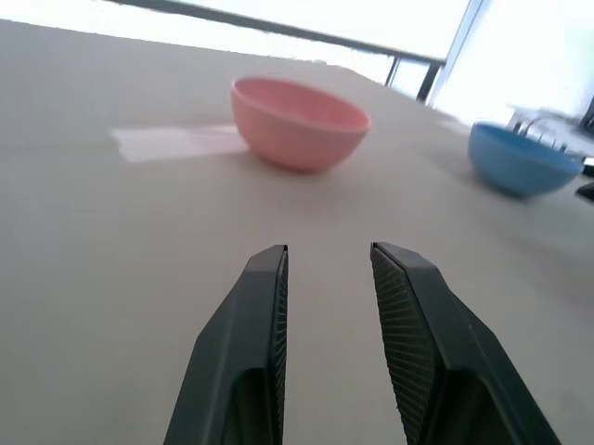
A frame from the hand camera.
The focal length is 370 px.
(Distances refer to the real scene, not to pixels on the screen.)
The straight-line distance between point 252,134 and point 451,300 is 12 inches.
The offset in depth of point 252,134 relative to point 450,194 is -3 inches.
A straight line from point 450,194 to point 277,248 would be 15 inches long.
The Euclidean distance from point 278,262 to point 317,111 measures 15 inches.
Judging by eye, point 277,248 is 4 inches from the camera.
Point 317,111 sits 17 inches from the camera.
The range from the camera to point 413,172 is 18 inches.
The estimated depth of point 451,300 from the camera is 3 inches.
